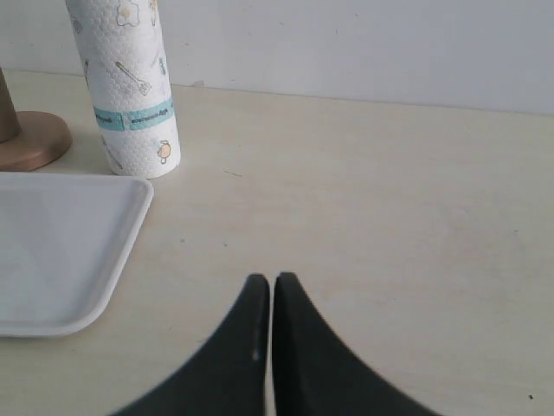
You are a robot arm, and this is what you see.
Q: Splitting the photo down the middle, which half would be safe to throw away if the paper towel roll is needed, right or left? Return JSON.
A: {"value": "right"}
Q: If a tool sits on the right side of the paper towel roll in the camera's view and pushes it sideways, will the paper towel roll move away from the gripper? Return JSON.
A: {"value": "yes"}
